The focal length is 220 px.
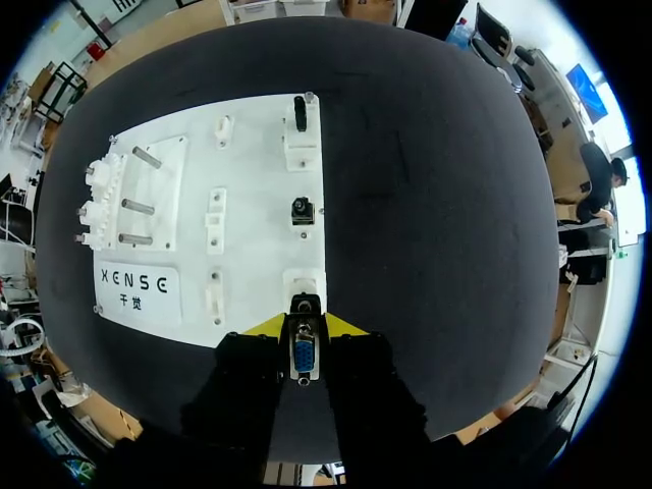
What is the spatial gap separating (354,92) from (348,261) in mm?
187

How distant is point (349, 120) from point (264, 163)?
0.325ft

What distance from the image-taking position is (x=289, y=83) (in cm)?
20.1

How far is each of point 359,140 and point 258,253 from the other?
0.14m

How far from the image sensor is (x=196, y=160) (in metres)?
0.18

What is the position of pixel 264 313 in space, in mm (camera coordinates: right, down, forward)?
(-42, 64, 173)

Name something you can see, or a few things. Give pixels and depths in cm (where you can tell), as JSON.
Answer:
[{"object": "white multi-pin socket", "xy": [305, 289]}, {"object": "small black socket", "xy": [303, 211], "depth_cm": 15.6}, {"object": "multi-pin plug", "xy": [305, 359], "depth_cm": 8.7}, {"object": "black connector", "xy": [303, 112], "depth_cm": 14.1}]

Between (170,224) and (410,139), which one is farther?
(410,139)

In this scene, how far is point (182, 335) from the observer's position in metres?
0.17

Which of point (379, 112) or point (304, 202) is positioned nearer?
point (304, 202)

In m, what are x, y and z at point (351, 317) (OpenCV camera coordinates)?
(0.034, 0.071, 0.181)

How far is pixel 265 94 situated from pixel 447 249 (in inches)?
10.11

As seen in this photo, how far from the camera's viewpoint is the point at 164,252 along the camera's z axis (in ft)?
0.57

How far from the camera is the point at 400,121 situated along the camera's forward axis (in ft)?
0.65

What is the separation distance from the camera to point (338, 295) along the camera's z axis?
0.18 meters

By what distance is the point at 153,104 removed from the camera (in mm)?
197

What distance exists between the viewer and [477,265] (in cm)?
18.8
